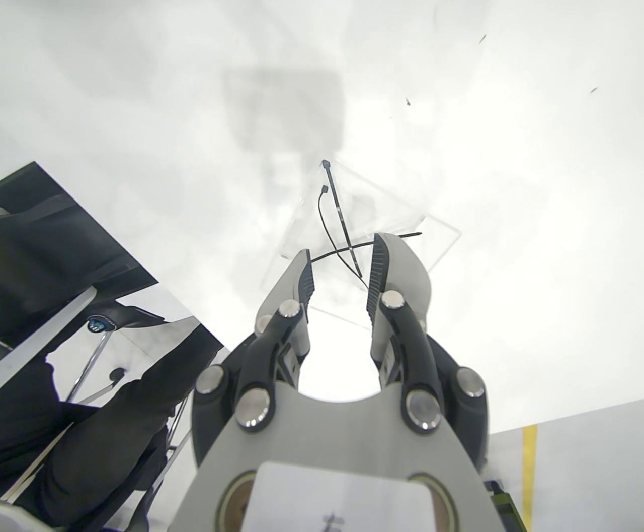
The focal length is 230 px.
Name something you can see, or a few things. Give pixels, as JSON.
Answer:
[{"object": "black zip ties", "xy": [344, 226]}, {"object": "clear sheet", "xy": [436, 230]}]

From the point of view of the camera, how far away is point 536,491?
6.836 ft

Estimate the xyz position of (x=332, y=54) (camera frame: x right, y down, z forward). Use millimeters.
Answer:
(-5, -109, 125)

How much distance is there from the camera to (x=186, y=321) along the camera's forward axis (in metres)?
1.117

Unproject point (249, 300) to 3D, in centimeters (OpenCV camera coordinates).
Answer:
(-8.4, 4.7, 20.4)

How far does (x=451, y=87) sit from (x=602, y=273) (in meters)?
0.212

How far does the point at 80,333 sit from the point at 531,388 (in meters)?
1.796

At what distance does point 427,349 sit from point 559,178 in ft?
0.576

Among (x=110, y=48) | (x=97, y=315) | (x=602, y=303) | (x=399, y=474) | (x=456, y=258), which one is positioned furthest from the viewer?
(x=97, y=315)

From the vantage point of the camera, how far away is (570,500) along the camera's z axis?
7.257ft

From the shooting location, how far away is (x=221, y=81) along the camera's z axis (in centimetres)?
12.9

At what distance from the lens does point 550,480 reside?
1.993m

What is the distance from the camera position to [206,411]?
6.2 centimetres

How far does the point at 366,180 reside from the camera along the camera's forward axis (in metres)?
0.157

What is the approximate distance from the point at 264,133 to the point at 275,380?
13.9 cm

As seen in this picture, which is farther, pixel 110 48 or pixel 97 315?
pixel 97 315

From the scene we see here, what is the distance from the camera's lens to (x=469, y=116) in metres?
0.141
